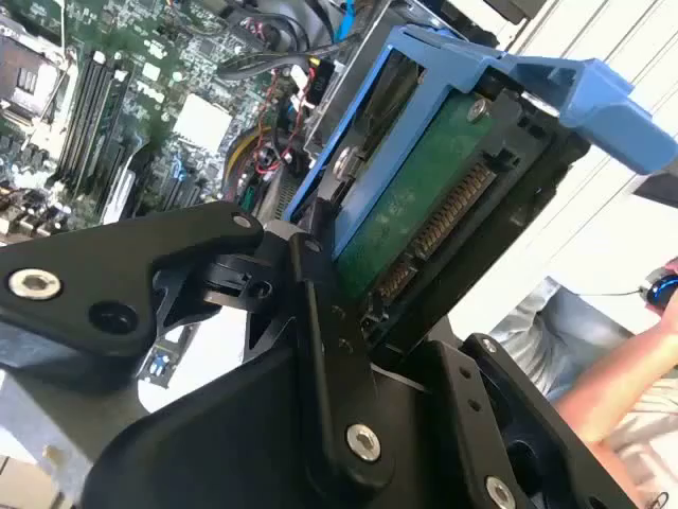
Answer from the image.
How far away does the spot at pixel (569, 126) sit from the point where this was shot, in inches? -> 3.1 in
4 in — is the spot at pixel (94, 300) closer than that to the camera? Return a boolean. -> true
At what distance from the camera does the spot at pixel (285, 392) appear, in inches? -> 2.9 in
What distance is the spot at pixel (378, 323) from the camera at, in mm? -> 110 mm
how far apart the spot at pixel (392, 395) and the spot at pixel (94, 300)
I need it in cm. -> 6.1 cm
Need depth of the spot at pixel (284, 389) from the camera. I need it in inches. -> 2.9 in
